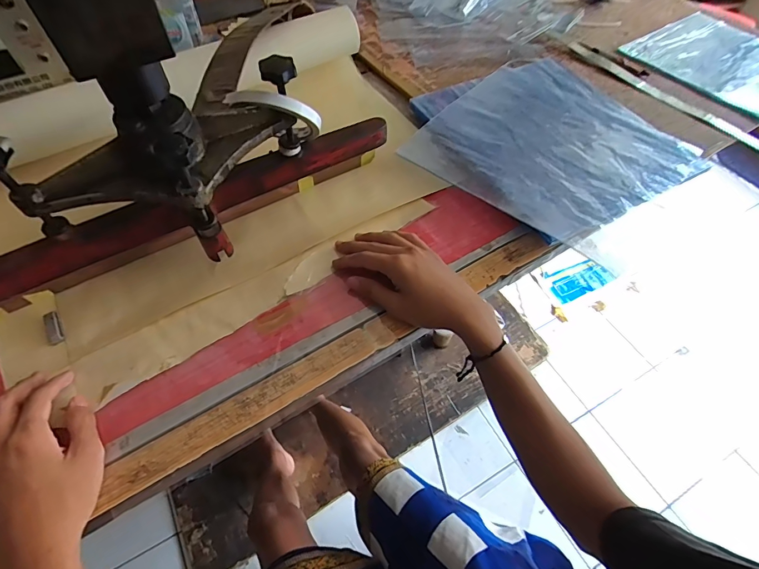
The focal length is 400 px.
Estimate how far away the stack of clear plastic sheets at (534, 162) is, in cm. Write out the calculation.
Edges: (400, 149), (706, 168)
Real size ≈ 43.1 cm
Size in the image = sqrt((706 - 400)^2 + (168 - 149)^2) = 307 px
Distance = focal length * real size / size in the image = 400 * 43.1 / 307 = 56.2 cm
